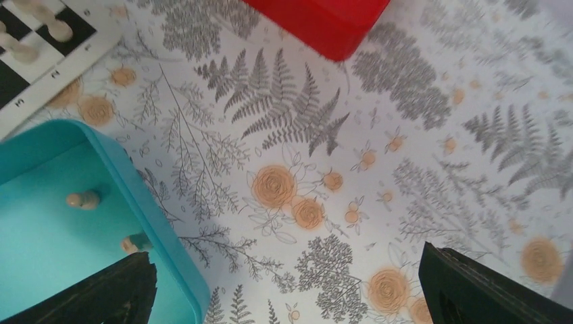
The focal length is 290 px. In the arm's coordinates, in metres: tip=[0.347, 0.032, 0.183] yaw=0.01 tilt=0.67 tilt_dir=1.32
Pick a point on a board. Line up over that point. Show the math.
Board: pixel (34, 81)
Where the gripper would land: (258, 239)
Offset right in the picture ≈ -0.201 m
Offset up in the picture ≈ 0.136 m
Picture right, in the arm's axes = (cos(yaw), sin(yaw)) = (cos(0.01), sin(0.01)) = (1.000, 0.010)
Picture up, in the arm's axes = (-sin(yaw), cos(yaw)) = (-0.010, 1.000)
Move = offset right × picture right + offset up × picture up = -0.201 × (1.000, 0.010) + 0.136 × (-0.010, 1.000) = (-0.202, 0.134) m
Target = tip + move = (0.347, 0.032) + (-0.202, 0.134) = (0.145, 0.166) m
Distance to move = √((-0.202)² + 0.134²) = 0.242 m
Lined up to begin with (within 0.02 m)? 0.242 ≥ 0.02, so no
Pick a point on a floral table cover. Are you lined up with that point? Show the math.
Floral table cover: pixel (317, 162)
Where the gripper would land: (258, 239)
Offset right in the picture ≈ 0.056 m
Offset up in the picture ≈ 0.071 m
Picture right, in the arm's axes = (cos(yaw), sin(yaw)) = (cos(0.01), sin(0.01)) = (1.000, 0.010)
Picture up, in the arm's axes = (-sin(yaw), cos(yaw)) = (-0.010, 1.000)
Move = offset right × picture right + offset up × picture up = 0.056 × (1.000, 0.010) + 0.071 × (-0.010, 1.000) = (0.055, 0.072) m
Target = tip + move = (0.347, 0.032) + (0.055, 0.072) = (0.402, 0.104) m
Distance to move = √(0.055² + 0.072²) = 0.091 m
Lined up (within 0.02 m)? 0.091 ≥ 0.02, so no
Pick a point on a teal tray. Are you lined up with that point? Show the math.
Teal tray: pixel (62, 160)
Where the gripper would land: (258, 239)
Offset right in the picture ≈ -0.169 m
Offset up in the picture ≈ 0.066 m
Picture right, in the arm's axes = (cos(yaw), sin(yaw)) = (cos(0.01), sin(0.01)) = (1.000, 0.010)
Picture up, in the arm's axes = (-sin(yaw), cos(yaw)) = (-0.010, 1.000)
Move = offset right × picture right + offset up × picture up = -0.169 × (1.000, 0.010) + 0.066 × (-0.010, 1.000) = (-0.170, 0.064) m
Target = tip + move = (0.347, 0.032) + (-0.170, 0.064) = (0.177, 0.096) m
Distance to move = √((-0.170)² + 0.064²) = 0.182 m
Lined up (within 0.02 m)? 0.182 ≥ 0.02, so no
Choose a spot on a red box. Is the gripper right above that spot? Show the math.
Red box: pixel (331, 23)
Where the gripper would land: (258, 239)
Offset right in the picture ≈ 0.057 m
Offset up in the picture ≈ 0.186 m
Picture right, in the arm's axes = (cos(yaw), sin(yaw)) = (cos(0.01), sin(0.01)) = (1.000, 0.010)
Picture up, in the arm's axes = (-sin(yaw), cos(yaw)) = (-0.010, 1.000)
Move = offset right × picture right + offset up × picture up = 0.057 × (1.000, 0.010) + 0.186 × (-0.010, 1.000) = (0.055, 0.187) m
Target = tip + move = (0.347, 0.032) + (0.055, 0.187) = (0.402, 0.219) m
Distance to move = √(0.055² + 0.187²) = 0.195 m
Lined up (within 0.02 m)? 0.195 ≥ 0.02, so no
